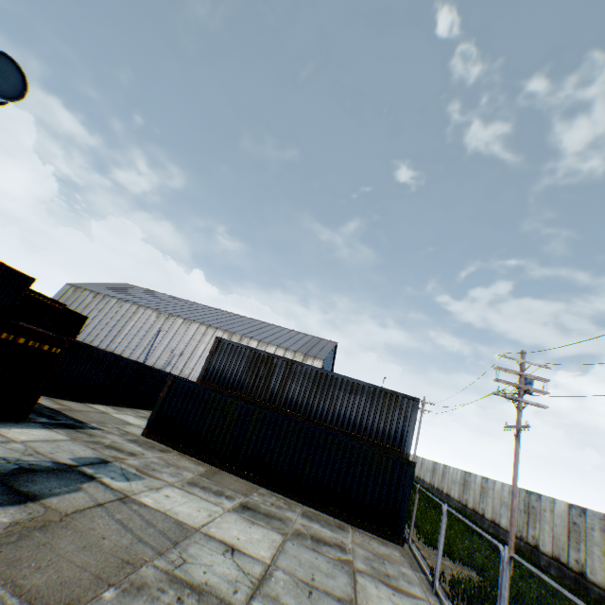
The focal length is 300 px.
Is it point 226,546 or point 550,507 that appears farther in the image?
point 550,507

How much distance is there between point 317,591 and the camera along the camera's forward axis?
6422 mm

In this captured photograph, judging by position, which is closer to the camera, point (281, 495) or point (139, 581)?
point (139, 581)

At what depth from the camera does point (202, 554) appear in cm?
629

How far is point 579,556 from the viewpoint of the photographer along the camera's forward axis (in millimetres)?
14391

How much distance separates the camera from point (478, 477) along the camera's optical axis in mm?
26359

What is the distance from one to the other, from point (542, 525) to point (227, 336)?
127 feet

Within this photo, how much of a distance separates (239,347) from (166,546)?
40.7 ft

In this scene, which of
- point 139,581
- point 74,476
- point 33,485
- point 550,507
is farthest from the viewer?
point 550,507

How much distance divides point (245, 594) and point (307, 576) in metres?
2.05

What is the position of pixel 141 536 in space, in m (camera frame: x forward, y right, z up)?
(6.16, -3.28, -4.76)

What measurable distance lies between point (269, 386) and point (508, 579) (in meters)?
12.9

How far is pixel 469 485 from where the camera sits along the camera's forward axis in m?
27.8

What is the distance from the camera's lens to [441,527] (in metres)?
9.02

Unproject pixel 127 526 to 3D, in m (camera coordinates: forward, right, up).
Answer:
(6.36, -3.68, -4.70)

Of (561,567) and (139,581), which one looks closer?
(139,581)

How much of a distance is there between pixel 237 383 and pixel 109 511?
1080 cm

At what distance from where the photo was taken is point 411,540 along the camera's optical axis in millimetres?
12883

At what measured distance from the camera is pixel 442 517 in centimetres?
913

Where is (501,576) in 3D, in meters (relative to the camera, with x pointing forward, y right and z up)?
(5.66, 3.72, -5.12)

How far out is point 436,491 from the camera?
35906mm

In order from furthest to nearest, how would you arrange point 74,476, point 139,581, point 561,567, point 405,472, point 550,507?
point 550,507, point 561,567, point 405,472, point 74,476, point 139,581

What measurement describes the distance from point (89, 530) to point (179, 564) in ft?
6.01
